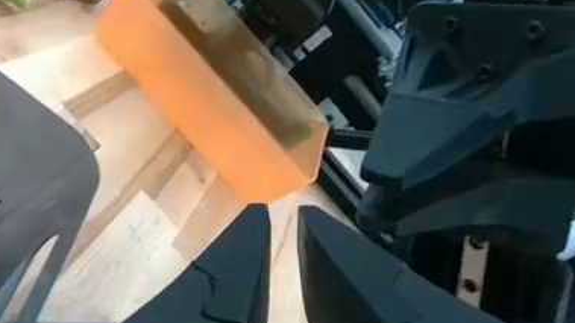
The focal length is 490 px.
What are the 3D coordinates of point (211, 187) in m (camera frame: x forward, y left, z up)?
(0.443, 0.069, -0.023)

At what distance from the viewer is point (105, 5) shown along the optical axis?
477 mm

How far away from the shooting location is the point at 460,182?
156 millimetres

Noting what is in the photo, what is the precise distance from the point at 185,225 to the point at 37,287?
214 millimetres

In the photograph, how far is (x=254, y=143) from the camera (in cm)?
45.1

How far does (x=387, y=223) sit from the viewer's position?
12.9 centimetres

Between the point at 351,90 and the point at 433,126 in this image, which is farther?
the point at 351,90

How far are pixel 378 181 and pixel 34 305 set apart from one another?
0.123 meters

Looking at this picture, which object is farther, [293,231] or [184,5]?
[184,5]

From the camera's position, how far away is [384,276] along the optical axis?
0.074 meters

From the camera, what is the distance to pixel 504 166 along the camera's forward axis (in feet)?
0.564

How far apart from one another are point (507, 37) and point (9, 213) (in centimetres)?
22.8

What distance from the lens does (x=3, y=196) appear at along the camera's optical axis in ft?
0.763

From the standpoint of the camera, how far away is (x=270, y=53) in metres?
0.598

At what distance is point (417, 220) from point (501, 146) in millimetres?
60

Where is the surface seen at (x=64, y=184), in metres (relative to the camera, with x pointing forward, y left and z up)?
(0.218, 0.103, -0.011)

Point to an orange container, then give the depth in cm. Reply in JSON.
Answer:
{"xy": [211, 81], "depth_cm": 43.2}

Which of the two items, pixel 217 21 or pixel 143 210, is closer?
pixel 143 210
